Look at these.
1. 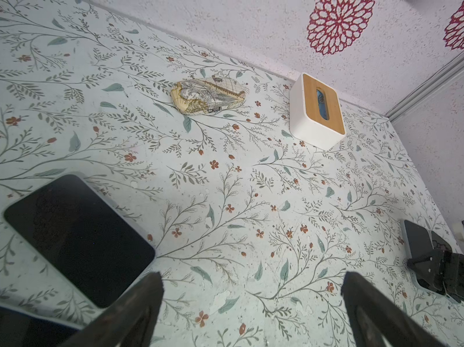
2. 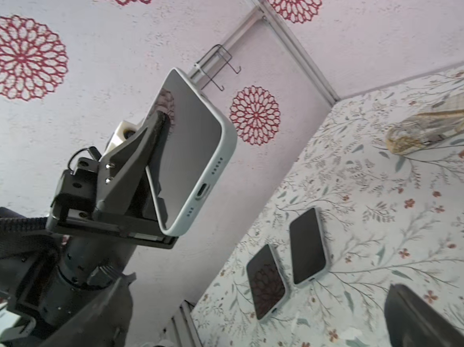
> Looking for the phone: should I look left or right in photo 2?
right
